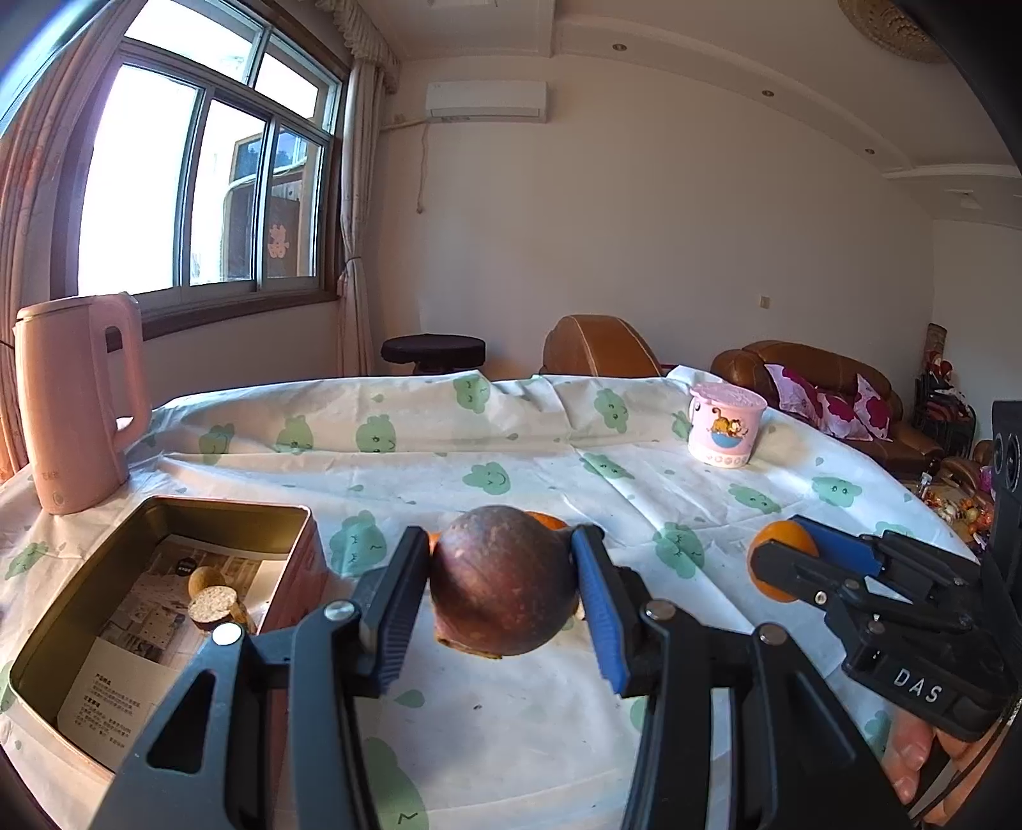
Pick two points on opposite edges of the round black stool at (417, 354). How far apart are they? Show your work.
True span ≈ 58.2 cm
Endpoints: (381, 354), (485, 354)
Span in the image = 485 − 381 = 104 px
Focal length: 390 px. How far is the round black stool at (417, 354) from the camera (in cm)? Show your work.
Distance from the camera = focal length × true span ÷ span in the image = 390 × 58.2 ÷ 104 = 218.2 cm
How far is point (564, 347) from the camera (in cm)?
172.4
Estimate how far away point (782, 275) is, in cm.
218.1
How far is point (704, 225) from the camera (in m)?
2.139
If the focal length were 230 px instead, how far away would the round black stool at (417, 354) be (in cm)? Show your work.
Distance from the camera = focal length × true span ÷ span in the image = 230 × 58.2 ÷ 104 = 128.7 cm
